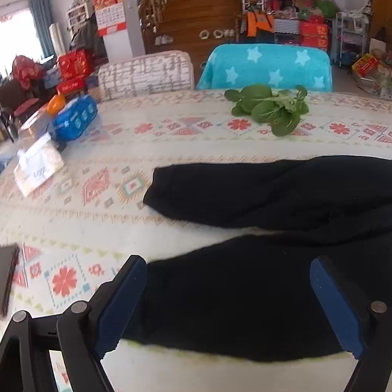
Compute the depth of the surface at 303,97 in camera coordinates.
Roughly 539 mm.
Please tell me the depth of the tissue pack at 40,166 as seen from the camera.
Roughly 488 mm.
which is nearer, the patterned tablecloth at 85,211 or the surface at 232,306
The surface at 232,306.
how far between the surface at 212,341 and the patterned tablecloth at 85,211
Roughly 323 mm.
